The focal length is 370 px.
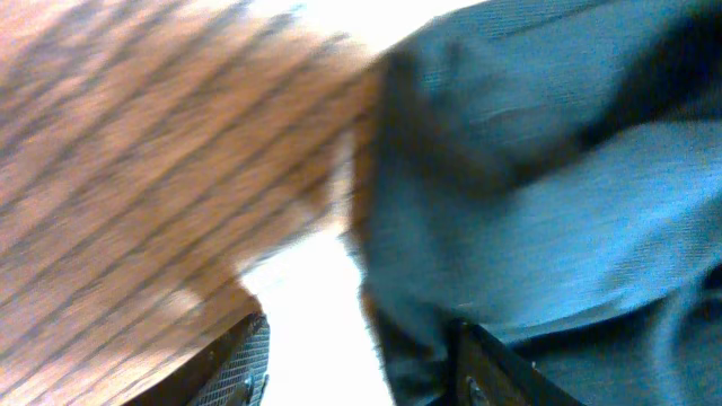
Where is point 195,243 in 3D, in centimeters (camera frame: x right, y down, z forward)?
(-3.7, 0.9, 8.1)

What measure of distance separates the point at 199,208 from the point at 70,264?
0.095ft

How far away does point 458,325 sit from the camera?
0.09 metres

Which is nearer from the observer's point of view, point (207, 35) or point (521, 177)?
point (207, 35)

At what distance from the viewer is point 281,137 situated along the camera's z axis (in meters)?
0.08

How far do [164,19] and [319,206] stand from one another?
47mm

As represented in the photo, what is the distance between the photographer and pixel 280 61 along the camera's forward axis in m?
0.07

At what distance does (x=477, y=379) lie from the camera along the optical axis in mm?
75

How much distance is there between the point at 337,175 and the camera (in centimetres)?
8.3

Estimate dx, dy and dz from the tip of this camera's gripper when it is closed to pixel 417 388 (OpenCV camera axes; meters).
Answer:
(0.017, 0.019, 0.008)

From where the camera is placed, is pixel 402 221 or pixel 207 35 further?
pixel 402 221

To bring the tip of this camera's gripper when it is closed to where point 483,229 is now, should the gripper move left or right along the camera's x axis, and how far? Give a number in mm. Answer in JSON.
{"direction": "right", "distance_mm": 30}

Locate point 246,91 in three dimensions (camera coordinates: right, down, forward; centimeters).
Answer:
(-2.3, -2.2, 7.2)

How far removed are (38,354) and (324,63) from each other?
0.299 feet

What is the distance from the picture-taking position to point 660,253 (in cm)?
9.9

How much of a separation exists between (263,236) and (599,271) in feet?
0.28

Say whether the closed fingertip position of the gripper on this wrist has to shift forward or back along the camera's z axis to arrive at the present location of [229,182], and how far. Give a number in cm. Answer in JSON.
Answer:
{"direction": "back", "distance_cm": 1.7}

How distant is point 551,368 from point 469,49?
0.10 meters

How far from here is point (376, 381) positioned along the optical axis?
4.45 inches

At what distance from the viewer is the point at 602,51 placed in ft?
0.27

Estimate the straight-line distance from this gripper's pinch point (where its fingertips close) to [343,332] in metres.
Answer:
0.008

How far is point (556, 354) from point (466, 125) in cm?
8.3

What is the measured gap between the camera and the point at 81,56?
0.207ft

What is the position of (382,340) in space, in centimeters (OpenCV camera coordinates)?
(0.6, 3.9, 10.4)

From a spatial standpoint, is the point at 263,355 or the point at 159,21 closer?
the point at 159,21
